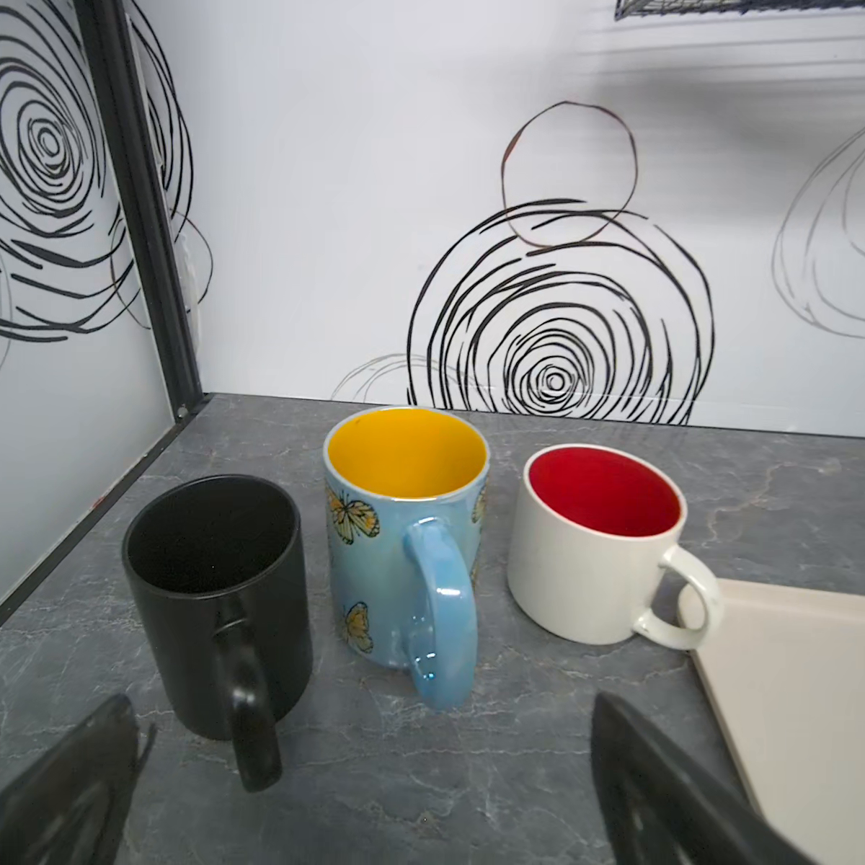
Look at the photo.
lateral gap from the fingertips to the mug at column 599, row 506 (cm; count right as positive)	+14.8
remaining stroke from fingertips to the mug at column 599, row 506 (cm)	19.4
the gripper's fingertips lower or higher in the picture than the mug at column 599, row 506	lower
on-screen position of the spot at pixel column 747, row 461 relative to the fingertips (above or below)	above
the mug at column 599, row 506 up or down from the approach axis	down
